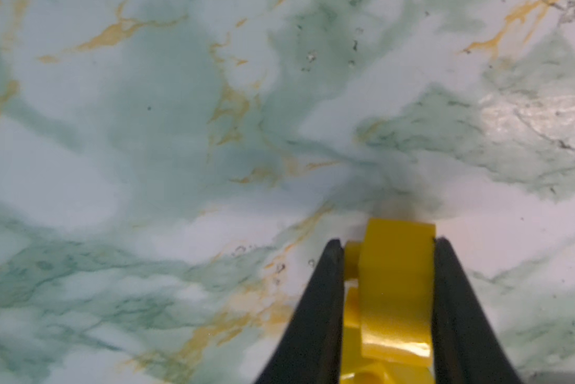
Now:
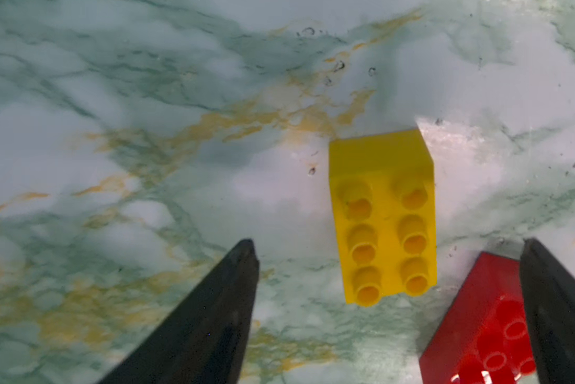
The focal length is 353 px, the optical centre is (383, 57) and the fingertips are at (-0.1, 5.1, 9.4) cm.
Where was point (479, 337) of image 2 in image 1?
out of view
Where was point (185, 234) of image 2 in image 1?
out of view
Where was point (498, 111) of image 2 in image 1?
[460, 261]
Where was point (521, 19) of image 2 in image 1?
[440, 174]
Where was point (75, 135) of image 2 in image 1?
[116, 364]
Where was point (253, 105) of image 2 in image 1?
[226, 314]
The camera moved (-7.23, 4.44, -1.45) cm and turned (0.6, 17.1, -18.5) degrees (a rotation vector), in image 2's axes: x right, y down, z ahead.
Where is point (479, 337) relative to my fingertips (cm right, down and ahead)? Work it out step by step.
Same point in image 1: out of view, so can't triangulate
Depth ≈ 14.0 cm
Right of the camera ≈ 3.8 cm
Down from the camera ≈ 10.4 cm
Offset = (right, down, depth) - fingertips = (3.8, 10.4, 14.0) - (-0.1, 5.1, 9.4) = (3.9, 5.3, 4.6) cm
If I closed now, would that point be between the fingertips? no
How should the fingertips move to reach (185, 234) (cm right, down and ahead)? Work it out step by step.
Same point in image 1: out of view, so can't triangulate
Depth ≈ 12.4 cm
Right of the camera ≈ -7.0 cm
Down from the camera ≈ 5.9 cm
Offset = (right, down, depth) - fingertips = (-7.0, 5.9, 12.4) - (-0.1, 5.1, 9.4) = (-6.9, 0.8, 3.0) cm
If I closed now, would that point be between the fingertips? no
